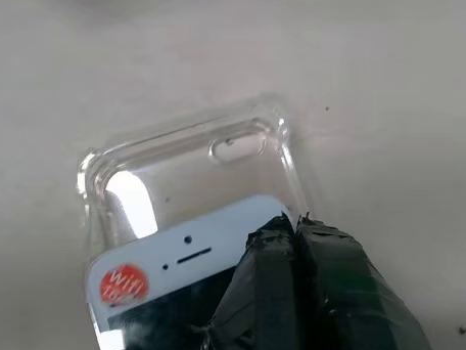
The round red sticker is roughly 1.1 centimeters across.
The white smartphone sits 9.4 centimeters from the camera.
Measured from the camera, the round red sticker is 9.6 centimeters away.
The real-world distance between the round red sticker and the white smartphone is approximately 1.3 centimeters.
